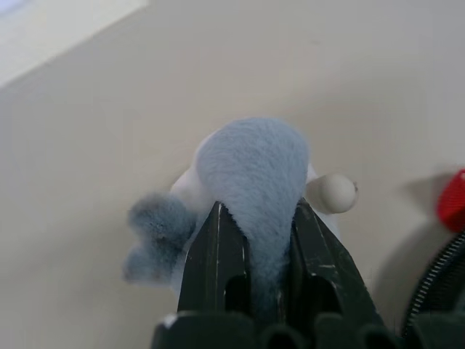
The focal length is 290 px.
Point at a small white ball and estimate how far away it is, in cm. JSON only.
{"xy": [338, 190], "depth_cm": 10.7}
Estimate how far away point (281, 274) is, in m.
0.069
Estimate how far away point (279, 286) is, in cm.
6.9
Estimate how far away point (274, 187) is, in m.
0.076
